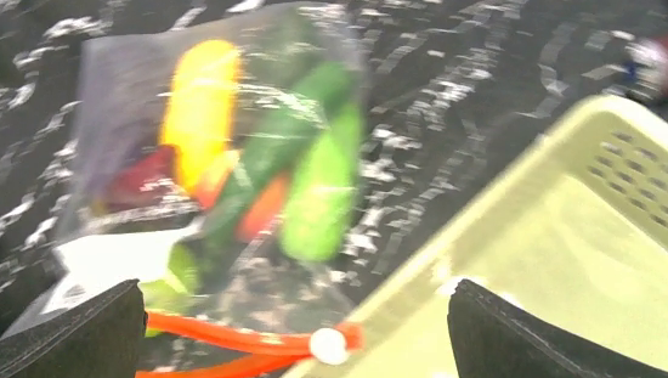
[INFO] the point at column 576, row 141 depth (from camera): 30 cm
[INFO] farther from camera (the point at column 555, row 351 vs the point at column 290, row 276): the point at column 290, row 276
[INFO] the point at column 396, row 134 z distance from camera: 39 cm
